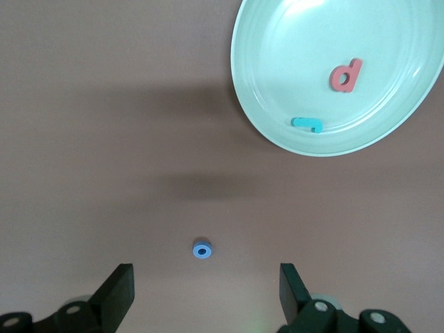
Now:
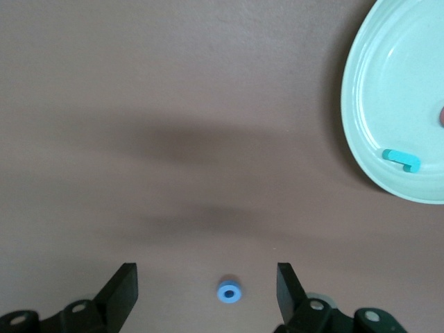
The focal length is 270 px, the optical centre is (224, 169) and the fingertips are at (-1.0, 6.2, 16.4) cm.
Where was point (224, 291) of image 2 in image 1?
[197, 249]
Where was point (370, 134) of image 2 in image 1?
[276, 107]
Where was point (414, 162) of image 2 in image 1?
[317, 124]
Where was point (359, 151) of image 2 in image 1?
[265, 125]
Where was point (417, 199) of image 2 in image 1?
[322, 154]
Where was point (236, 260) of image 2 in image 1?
[201, 225]
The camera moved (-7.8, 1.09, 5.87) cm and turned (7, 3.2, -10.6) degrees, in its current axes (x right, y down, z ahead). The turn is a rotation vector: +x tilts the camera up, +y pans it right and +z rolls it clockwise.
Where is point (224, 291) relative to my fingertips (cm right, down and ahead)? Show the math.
In image 1: (197, 249)
Lens distortion: small
Corrected for the turn = (197, 249) rotated by (-7, -3.2, 10.6) degrees = (162, 279)
Disparity in x = 162 − 224 = -62 px
Pixels from centre = 162 − 224 = -62 px
Depth = (focal length × move right − pixels from centre × move ahead) ÷ disparity = (270 × (-7.8) − (-62) × 5.87) ÷ (-62) = (-2106 − (-363.94)) ÷ (-62) = -1742.06 ÷ (-62) = 28.1 cm
Right of the camera = (x − centre x) × depth ÷ focal length = (224 − 224) × 28.1 ÷ 270 = 0.0 cm
Down from the camera = (y − centre y) × depth ÷ focal length = (291 − 169) × 28.1 ÷ 270 = 12.7 cm
Offset = (right, down, depth) − fingertips = (0.0, 12.7, 28.1) − (-1.0, 6.2, 16.4) = (1.0, 6.5, 11.7) cm
Between the fingers? no
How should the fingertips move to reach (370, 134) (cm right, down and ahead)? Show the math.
In image 1: (276, 107)
Lens distortion: small
Corrected for the turn = (276, 107) rotated by (-7, -3.2, 10.6) degrees = (267, 150)
Disparity in x = 267 − 370 = -103 px
Pixels from centre = 267 − 224 = 43 px
Depth = (focal length × move right − pixels from centre × move ahead) ÷ disparity = (270 × (-7.8) − 43 × 5.87) ÷ (-103) = (-2106 − 252.41) ÷ (-103) = -2358.41 ÷ (-103) = 22.9 cm
Right of the camera ≈ 12.6 cm
Down from the camera ≈ -3.0 cm
Offset = (right, down, depth) − fingertips = (12.6, -3.0, 22.9) − (-1.0, 6.2, 16.4) = (13.6, -9.2, 6.5) cm
Between the fingers? no
